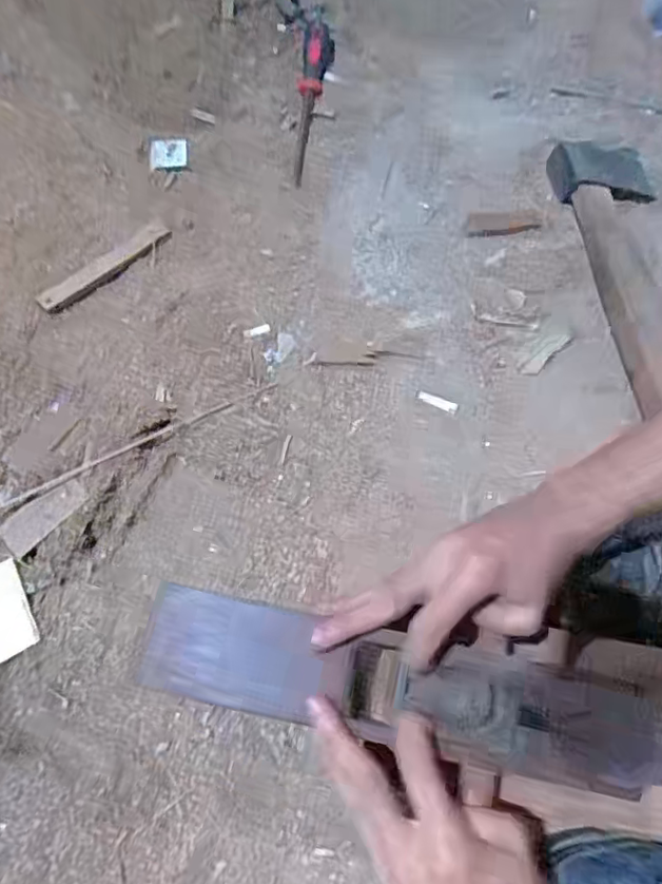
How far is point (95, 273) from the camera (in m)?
0.605
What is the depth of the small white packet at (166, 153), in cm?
66.5
